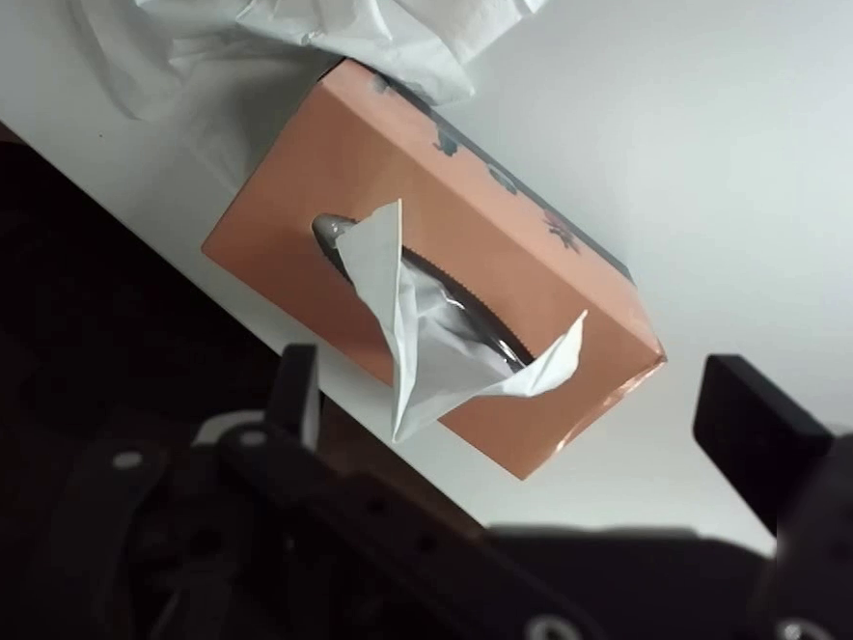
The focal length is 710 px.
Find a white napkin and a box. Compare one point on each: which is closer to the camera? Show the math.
White napkin: at (402, 6), depth ~ 42.2 cm
Box: at (364, 153), depth ~ 34.8 cm
Depths: 34.8 < 42.2
Closer: box
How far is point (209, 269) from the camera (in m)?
0.531
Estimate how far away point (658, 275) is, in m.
0.488
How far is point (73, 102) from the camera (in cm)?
48.6
